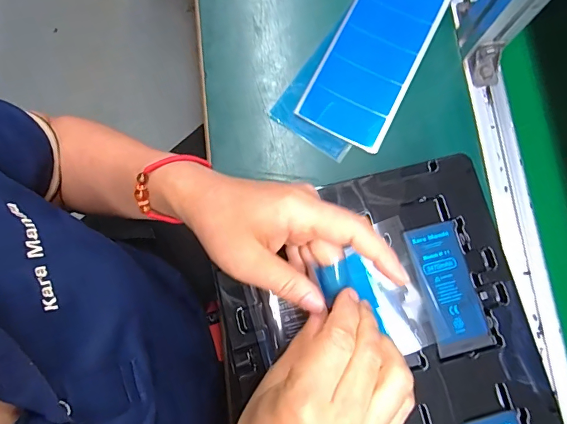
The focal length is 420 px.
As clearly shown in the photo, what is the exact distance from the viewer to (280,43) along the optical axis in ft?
1.55

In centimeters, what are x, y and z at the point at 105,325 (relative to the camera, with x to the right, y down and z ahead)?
(-11.3, 7.2, 26.6)

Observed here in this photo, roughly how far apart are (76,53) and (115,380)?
148.0 cm

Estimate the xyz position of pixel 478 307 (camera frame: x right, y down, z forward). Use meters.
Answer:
(0.153, 0.075, 0.328)

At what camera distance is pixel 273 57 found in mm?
470

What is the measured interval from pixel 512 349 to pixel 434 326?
71mm

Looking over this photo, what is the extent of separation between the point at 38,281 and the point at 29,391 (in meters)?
0.06

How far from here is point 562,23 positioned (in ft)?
2.26

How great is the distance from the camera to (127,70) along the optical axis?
4.852ft

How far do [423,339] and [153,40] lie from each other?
1.41 m

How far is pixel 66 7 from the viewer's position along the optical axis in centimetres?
134.8

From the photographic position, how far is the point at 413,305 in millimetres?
326

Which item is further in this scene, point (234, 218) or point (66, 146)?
point (66, 146)

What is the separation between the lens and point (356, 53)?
47.0cm

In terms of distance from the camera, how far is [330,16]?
475mm

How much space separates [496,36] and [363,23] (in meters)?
0.14

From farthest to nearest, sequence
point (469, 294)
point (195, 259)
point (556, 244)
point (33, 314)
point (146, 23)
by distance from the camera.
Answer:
point (146, 23) → point (556, 244) → point (195, 259) → point (469, 294) → point (33, 314)

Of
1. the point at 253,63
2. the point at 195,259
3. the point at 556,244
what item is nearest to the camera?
the point at 253,63

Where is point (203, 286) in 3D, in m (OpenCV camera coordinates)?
(-0.110, 0.102, 0.576)

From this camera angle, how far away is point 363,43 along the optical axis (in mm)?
472

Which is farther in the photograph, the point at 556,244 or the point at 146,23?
the point at 146,23

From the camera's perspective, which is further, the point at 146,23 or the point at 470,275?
the point at 146,23

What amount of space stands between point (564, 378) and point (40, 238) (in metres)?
0.49
